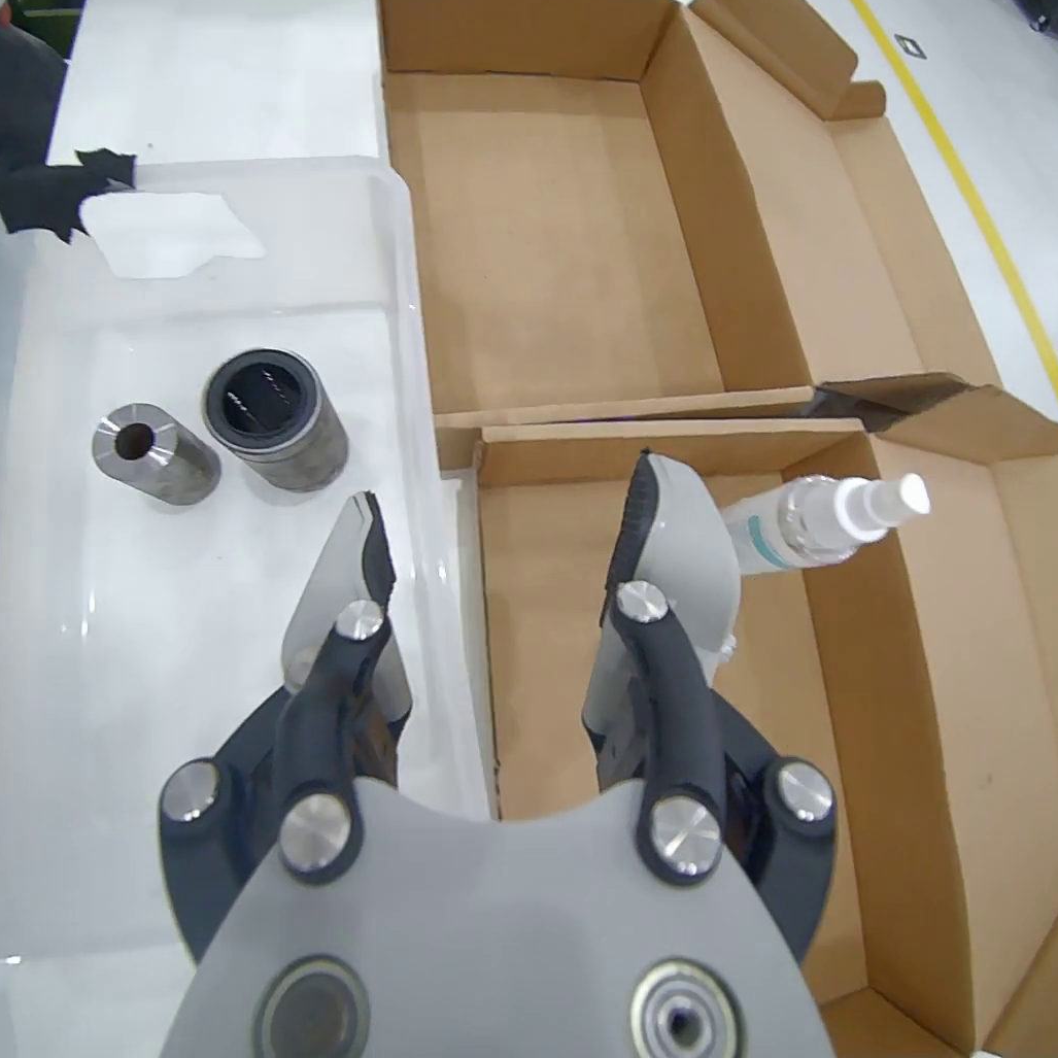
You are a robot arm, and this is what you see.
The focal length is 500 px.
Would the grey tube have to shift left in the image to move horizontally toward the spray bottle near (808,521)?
no
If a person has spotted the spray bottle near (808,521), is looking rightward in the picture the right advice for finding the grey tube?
no
